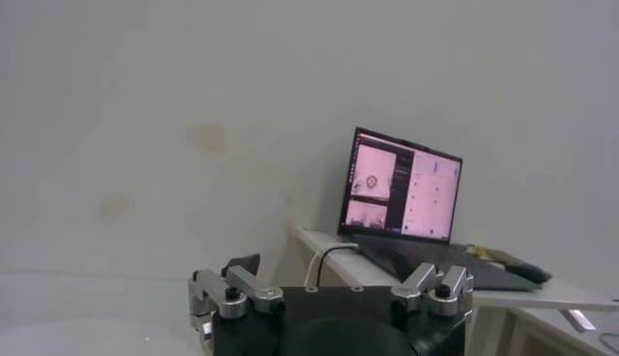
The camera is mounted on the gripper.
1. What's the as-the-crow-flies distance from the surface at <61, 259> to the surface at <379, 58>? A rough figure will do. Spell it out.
Thirty-three inches.
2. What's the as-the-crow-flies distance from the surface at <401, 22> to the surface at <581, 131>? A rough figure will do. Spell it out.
Thirty-two inches.
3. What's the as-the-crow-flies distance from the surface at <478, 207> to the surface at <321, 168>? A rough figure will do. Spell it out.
Twenty-two inches.
